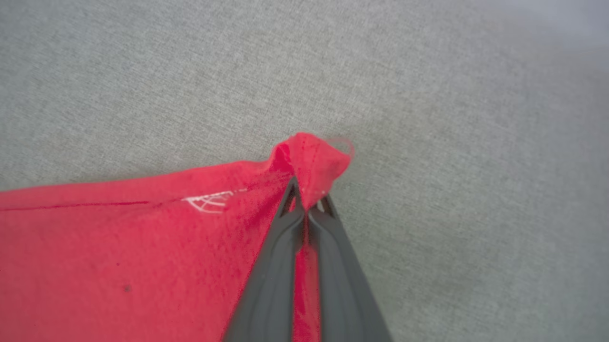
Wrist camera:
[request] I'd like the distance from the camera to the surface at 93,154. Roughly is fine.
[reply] 138 mm
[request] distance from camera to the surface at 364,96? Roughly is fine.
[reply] 153 mm
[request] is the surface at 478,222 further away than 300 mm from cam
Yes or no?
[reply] no
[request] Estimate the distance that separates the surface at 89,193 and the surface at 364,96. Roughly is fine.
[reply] 178 mm
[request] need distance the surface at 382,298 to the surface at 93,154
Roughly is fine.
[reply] 197 mm
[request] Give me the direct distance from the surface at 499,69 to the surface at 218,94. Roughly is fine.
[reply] 203 mm
